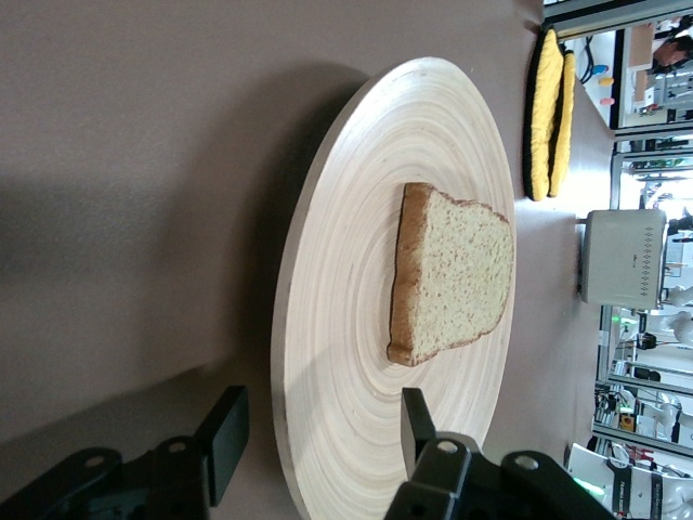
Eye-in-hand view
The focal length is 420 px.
The planar move that aligns the end effector with the bread at <456, 246> is 0.085 metres right and 0.063 metres up.
Looking down the gripper's axis, the fingertips are behind the bread at <456, 246> by 0.140 metres.
